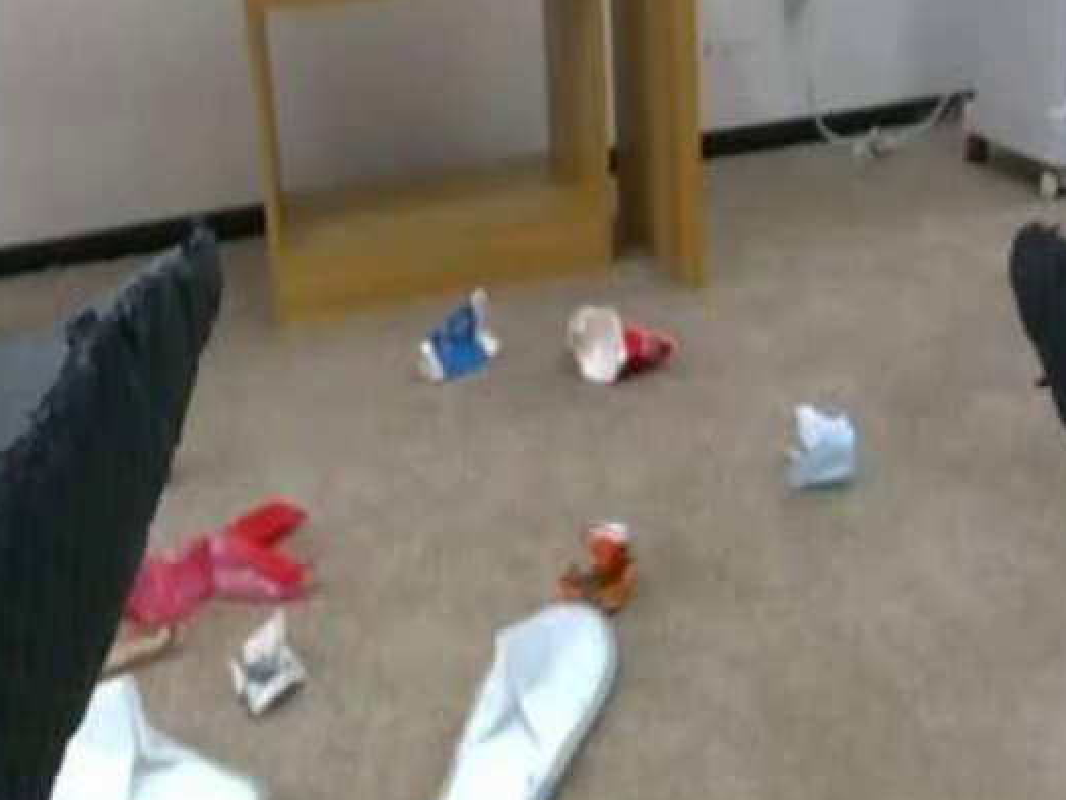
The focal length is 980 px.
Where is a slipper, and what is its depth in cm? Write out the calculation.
Position in the image: (526, 738)
Edge pixels: (465, 719), (573, 760)
Size in pixels = sqrt((573 - 465)^2 + (760 - 719)^2) = 116 px
Real size: about 9.4 cm
Depth = focal length * real size / size in pixels = 980 * 9.4 / 116 = 79.4 cm
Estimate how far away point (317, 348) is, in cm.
152.0
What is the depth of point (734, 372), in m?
1.347
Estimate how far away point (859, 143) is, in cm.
217.7
